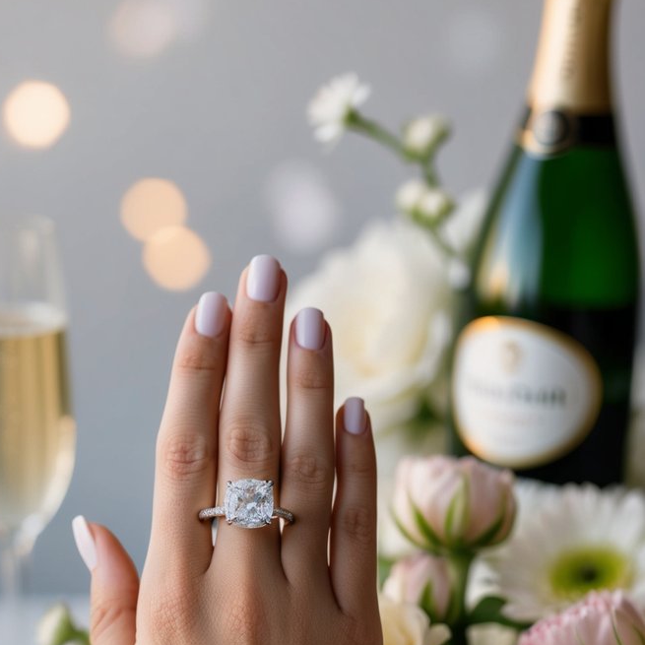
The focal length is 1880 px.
Estimate depth: the champagne flute near x=10, y=437.
=> approximately 72.0 cm
How much distance separates the camera from the engagement ring near x=248, y=504?
=> approximately 51.6 cm
how long the engagement ring near x=248, y=504 in real life
=> approximately 2.6 cm
Measure how far the engagement ring near x=248, y=504 and the champagne flute near x=10, y=437 are from each other.
=> approximately 22.4 cm
